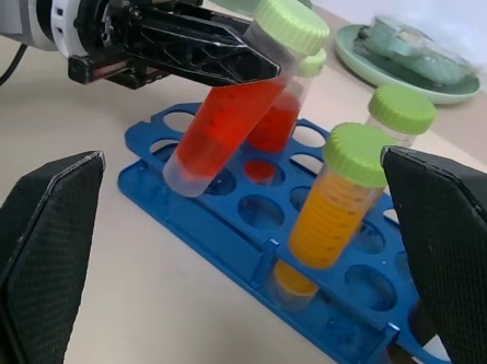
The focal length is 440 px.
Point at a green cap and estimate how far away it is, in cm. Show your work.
Location: (401, 108)
Endpoints: (373, 94), (430, 123)
Apparent size = √((430 - 373)² + (123 - 94)²) = 64 px
Physical size ≈ 3.2 cm
Distance = focal length · physical size / apparent size = 440 · 3.2 / 64 = 22.0 cm
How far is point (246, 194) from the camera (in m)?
0.258
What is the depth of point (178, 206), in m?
0.263
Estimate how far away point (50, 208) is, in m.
0.071
